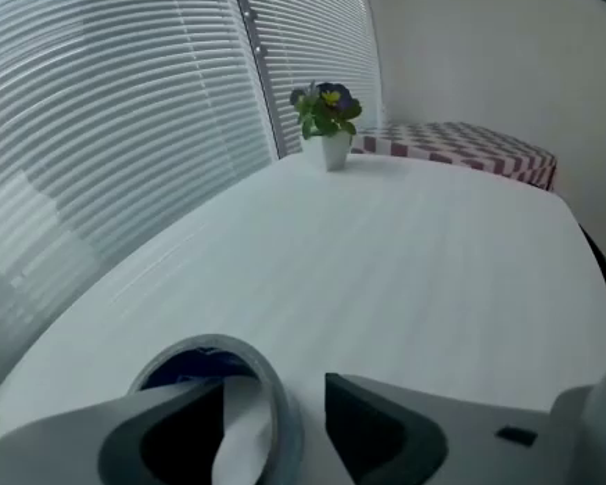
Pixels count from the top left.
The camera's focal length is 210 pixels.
how far away is the spot at pixel 401,324 from the camera in this shot
I need it in centimetres. No need to be exact.
=> roughly 14 cm
Is the spot at pixel 407,166 in excess of 30 cm from the lens? Write 1 for yes and 0 for no.
=> 1
Which one is closer to the lens, the spot at pixel 223,243 or the spot at pixel 198,294, in this image?
=> the spot at pixel 198,294
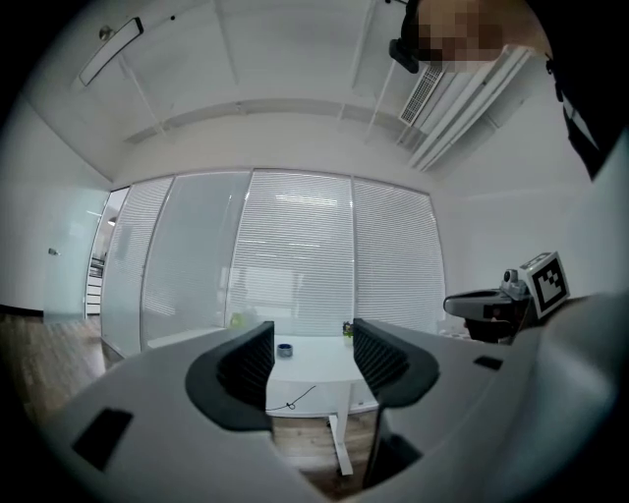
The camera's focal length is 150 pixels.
how far away is the spot at pixel 413,163 from the camera in this shot
I need it in centimetres. No need to be exact.
=> roughly 141 cm
Is the spot at pixel 261,301 in excess of 240 cm from the lens? Write 1 for yes and 0 for no.
=> 0
Which one is closer to the lens, the spot at pixel 275,387 or the spot at pixel 375,194, in this image?
=> the spot at pixel 275,387
